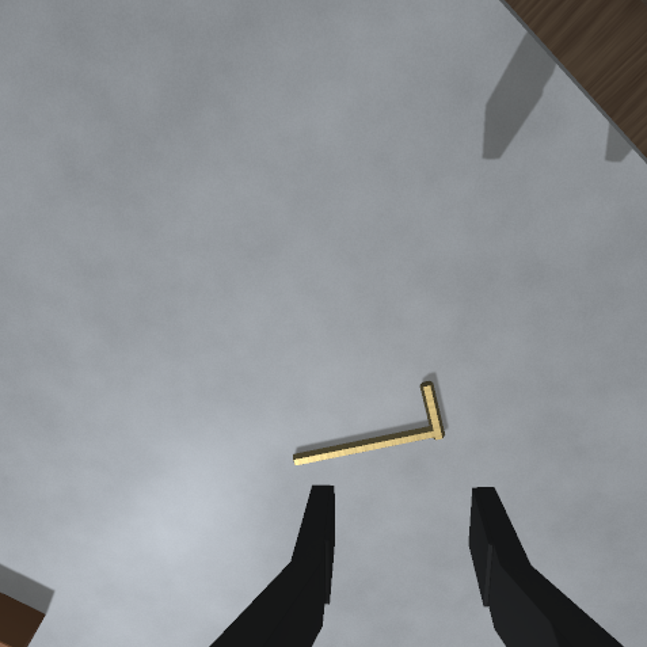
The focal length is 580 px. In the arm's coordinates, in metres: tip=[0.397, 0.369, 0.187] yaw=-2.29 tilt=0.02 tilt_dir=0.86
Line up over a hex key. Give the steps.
Hex key: at (384, 440)
Where the gripper would land: (393, 364)
Error right in the picture ≈ -0.002 m
Error up in the picture ≈ -0.035 m
Picture right, in the arm's axes = (cos(yaw), sin(yaw)) = (cos(-2.29), sin(-2.29)) = (-0.659, -0.752)
Picture up, in the arm's axes = (-sin(yaw), cos(yaw)) = (0.752, -0.659)
Move = error right × picture right + error up × picture up = -0.002 × (-0.659, -0.752) + (-0.035) × (0.752, -0.659) = (-0.025, 0.025) m
New position = tip + move = (0.397, 0.369) + (-0.025, 0.025) = (0.372, 0.394) m
Distance to move = √((-0.025)² + 0.025²) = 0.035 m
Lined up before the move (within 0.02 m)? 0.035 ≥ 0.02, so no
